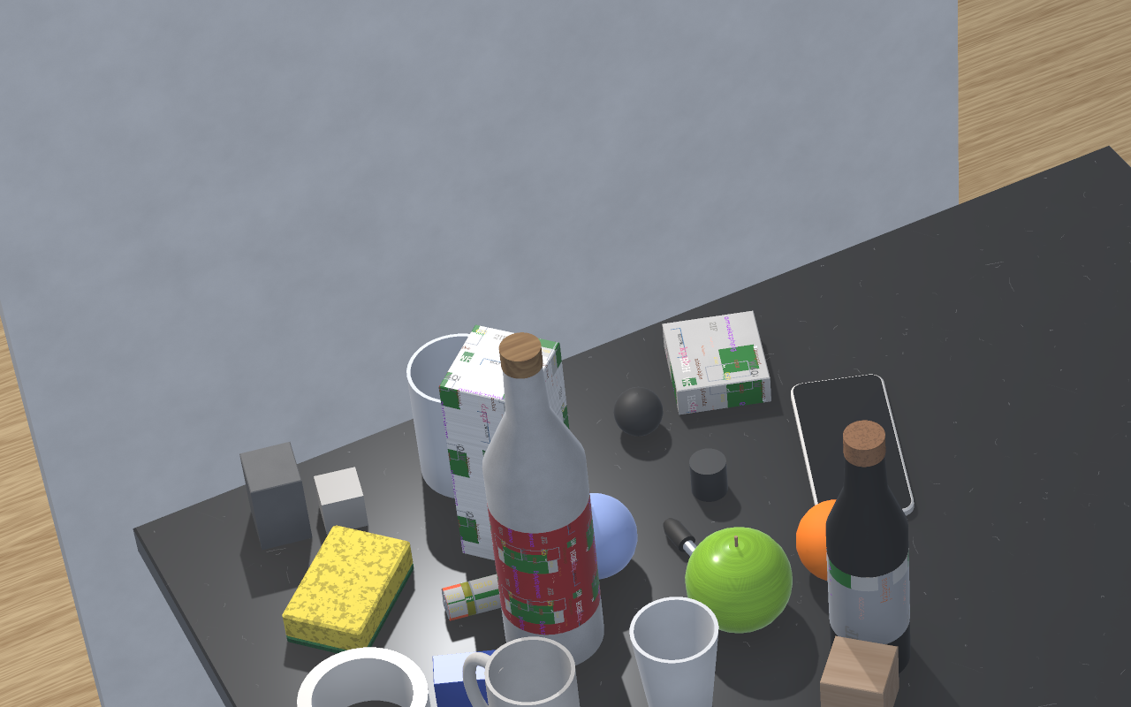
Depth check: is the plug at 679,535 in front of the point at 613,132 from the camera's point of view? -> Yes
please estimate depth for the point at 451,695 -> Approximately 262 centimeters
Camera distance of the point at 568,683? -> Approximately 250 centimeters
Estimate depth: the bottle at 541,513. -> Approximately 254 centimeters
